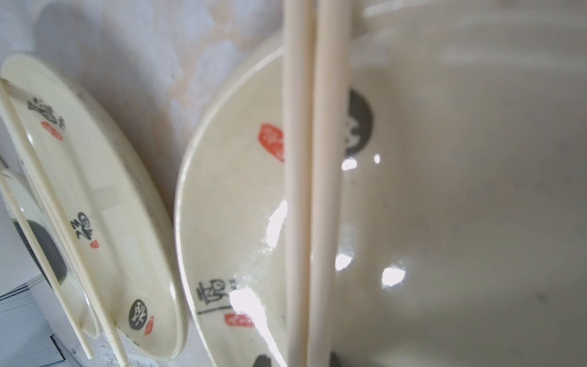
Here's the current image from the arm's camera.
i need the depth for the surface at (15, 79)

149 millimeters

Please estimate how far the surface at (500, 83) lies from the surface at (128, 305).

211 millimeters

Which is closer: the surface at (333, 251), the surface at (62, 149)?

The surface at (333, 251)

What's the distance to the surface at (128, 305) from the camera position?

184 millimeters

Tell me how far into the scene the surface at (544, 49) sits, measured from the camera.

44 millimeters

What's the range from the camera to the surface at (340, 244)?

82 millimeters

